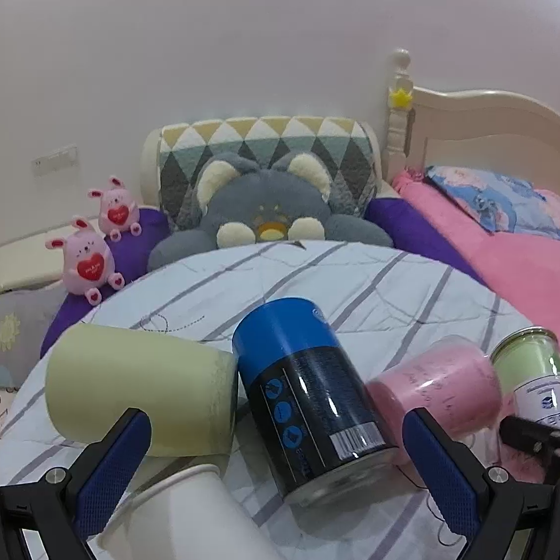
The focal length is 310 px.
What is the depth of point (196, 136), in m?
0.767
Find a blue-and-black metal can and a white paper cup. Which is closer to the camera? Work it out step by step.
Blue-and-black metal can: pixel (318, 422), depth ≈ 13.0 cm
White paper cup: pixel (183, 540), depth ≈ 8.6 cm
Depths: 8.6 < 13.0
Closer: white paper cup
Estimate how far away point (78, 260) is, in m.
0.464
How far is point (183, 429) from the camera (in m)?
0.135
